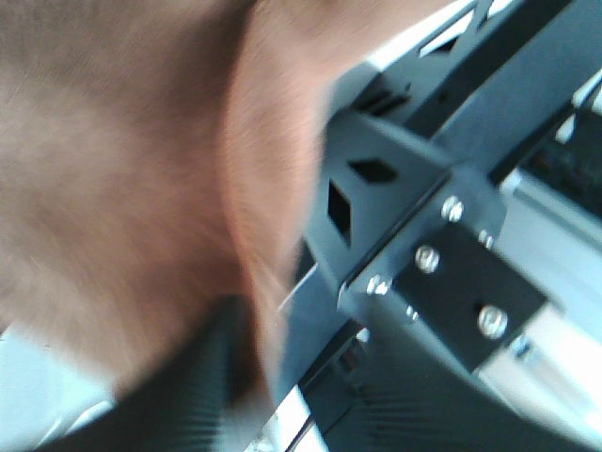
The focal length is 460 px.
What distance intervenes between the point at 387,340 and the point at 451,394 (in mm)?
25

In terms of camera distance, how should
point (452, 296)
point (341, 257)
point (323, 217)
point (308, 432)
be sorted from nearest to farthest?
1. point (452, 296)
2. point (341, 257)
3. point (323, 217)
4. point (308, 432)

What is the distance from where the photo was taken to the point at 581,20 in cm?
28.8

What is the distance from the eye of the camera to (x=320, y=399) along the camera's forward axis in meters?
0.361

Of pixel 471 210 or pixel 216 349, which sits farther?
pixel 471 210

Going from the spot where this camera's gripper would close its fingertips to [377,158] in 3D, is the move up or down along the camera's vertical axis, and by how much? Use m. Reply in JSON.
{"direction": "up", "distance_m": 0.061}

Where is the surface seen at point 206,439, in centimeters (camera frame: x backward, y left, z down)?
(-8.7, 1.7, 4.4)

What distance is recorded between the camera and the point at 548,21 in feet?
0.916

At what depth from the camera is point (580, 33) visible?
0.964 ft

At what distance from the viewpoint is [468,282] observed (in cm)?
21.4

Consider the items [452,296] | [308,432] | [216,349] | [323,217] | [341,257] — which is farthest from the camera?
[308,432]

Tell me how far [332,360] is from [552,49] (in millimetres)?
263

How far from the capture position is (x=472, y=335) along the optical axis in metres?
0.203

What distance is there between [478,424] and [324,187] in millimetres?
260

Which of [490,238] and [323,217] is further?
[323,217]

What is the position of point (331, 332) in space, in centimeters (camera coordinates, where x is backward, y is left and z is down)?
(-35.6, -2.5, 9.7)

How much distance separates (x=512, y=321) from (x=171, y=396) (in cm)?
16.6

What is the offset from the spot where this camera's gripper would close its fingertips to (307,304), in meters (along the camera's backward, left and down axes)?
(-0.210, -0.006, 0.039)

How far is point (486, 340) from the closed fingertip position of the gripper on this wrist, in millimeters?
114

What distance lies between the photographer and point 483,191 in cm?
23.4

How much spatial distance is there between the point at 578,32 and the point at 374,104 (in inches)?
5.77

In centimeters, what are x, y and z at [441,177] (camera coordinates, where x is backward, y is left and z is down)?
(-22.9, -7.0, -1.4)

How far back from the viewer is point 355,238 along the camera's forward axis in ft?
0.825

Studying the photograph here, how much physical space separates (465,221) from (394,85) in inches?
7.07

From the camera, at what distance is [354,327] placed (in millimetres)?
356

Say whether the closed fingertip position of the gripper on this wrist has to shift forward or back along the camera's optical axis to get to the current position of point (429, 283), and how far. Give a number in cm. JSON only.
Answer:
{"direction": "forward", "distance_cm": 10.5}
